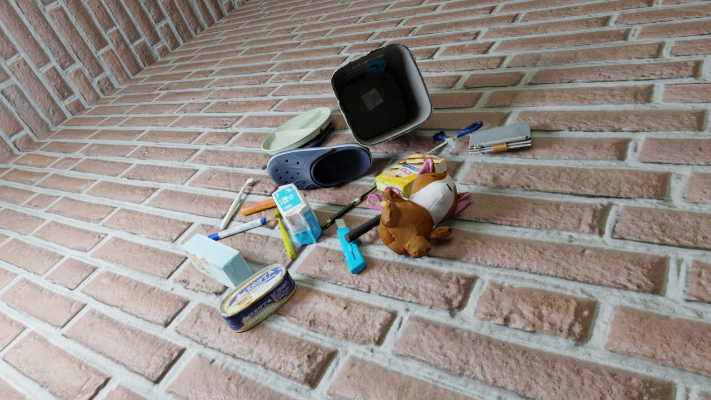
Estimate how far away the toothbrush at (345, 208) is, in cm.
113.4
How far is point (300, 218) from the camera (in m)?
1.073
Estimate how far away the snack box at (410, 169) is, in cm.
110.9
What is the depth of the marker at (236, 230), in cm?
120.6
